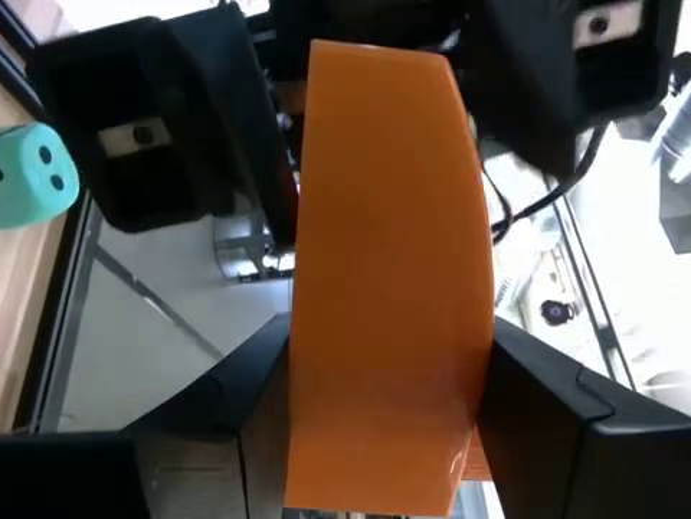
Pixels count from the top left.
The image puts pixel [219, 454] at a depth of 0.05 metres.
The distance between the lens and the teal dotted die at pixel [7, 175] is 0.41 metres.
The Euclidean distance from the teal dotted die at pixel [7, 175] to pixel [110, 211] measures 0.34 metres.
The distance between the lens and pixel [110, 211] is 0.15 metres.
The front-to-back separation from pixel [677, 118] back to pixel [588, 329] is 0.74 metres.
